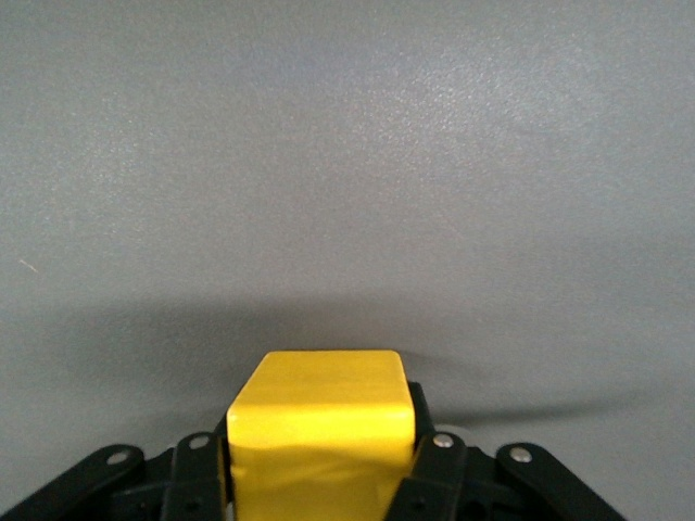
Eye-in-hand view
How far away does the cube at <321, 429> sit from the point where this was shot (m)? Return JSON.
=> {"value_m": 0.102}
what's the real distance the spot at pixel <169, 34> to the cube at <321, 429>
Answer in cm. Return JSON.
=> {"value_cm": 13.8}
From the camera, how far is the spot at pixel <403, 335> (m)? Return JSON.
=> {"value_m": 0.152}
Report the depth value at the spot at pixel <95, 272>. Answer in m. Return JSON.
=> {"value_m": 0.150}
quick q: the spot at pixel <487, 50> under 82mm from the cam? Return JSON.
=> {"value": false}
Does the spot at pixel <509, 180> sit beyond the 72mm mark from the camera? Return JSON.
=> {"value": true}
